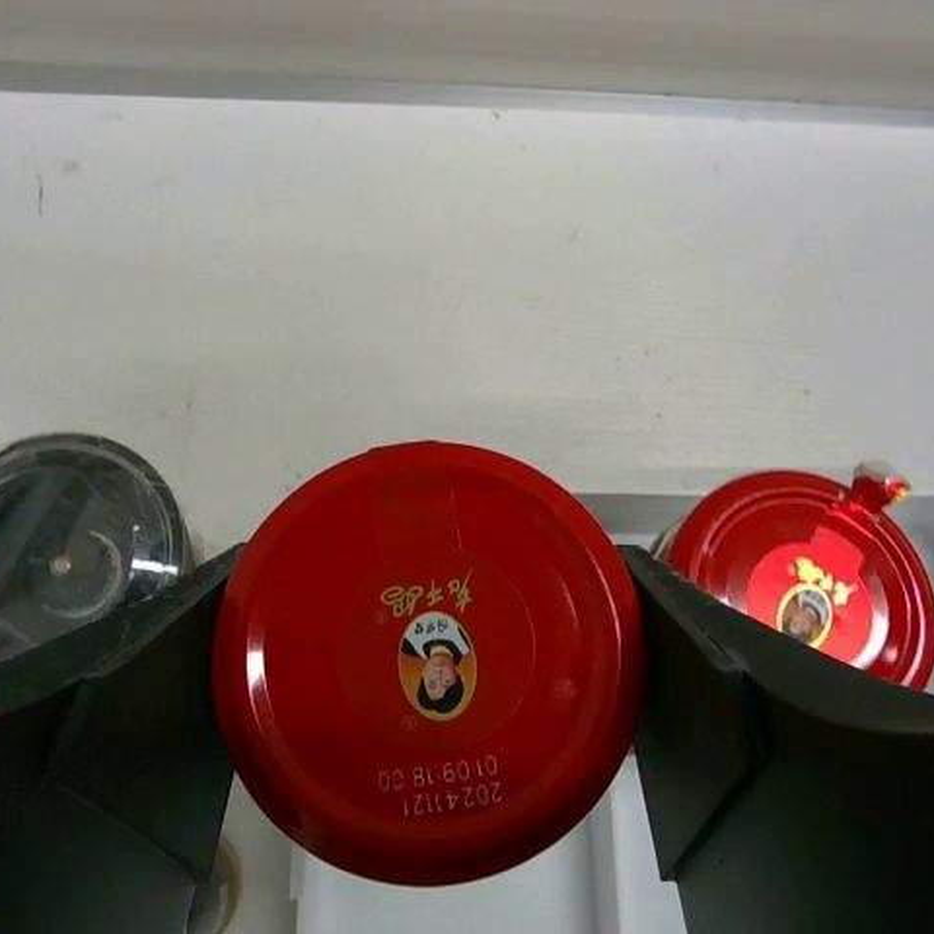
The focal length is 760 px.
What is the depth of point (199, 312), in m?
0.345
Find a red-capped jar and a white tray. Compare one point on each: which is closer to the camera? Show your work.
Red-capped jar: pixel (427, 650), depth ≈ 10.6 cm
White tray: pixel (596, 884), depth ≈ 27.3 cm
Compare the depths: 10.6 < 27.3
Answer: red-capped jar
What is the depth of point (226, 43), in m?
0.402
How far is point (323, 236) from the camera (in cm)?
36.2
